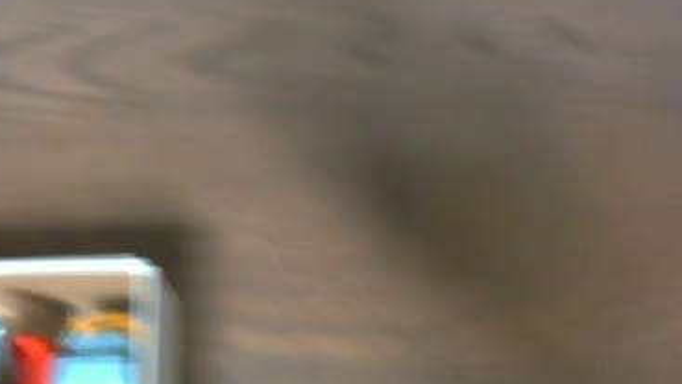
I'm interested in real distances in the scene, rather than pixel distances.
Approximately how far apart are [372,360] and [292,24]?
283mm

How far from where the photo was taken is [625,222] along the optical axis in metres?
0.469

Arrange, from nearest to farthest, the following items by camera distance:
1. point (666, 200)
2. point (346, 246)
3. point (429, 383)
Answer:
point (429, 383) < point (346, 246) < point (666, 200)

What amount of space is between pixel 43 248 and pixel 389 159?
0.881 feet

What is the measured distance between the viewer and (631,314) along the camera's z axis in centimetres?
44.1

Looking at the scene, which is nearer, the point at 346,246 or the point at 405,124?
the point at 346,246

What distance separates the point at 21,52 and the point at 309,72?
0.244 meters

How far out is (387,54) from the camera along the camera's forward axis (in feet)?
1.670

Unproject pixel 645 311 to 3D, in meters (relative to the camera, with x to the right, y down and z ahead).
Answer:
(0.210, 0.084, 0.443)

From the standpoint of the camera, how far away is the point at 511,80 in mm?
510

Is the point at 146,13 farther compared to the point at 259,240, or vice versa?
the point at 146,13

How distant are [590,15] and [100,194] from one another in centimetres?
43.2

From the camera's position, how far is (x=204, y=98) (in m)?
0.478

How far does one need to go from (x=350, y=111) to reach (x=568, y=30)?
201 mm

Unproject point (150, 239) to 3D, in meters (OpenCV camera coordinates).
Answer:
(-0.141, 0.035, 0.428)

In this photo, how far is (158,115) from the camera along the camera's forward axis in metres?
0.468

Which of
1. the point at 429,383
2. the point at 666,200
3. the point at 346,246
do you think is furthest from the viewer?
the point at 666,200

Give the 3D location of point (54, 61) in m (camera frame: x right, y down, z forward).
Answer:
(-0.239, -0.109, 0.479)

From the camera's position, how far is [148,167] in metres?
0.450

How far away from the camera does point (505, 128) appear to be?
492mm

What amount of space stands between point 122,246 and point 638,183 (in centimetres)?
38.9

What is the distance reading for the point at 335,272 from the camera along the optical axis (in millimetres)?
432

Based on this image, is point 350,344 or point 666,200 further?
point 666,200
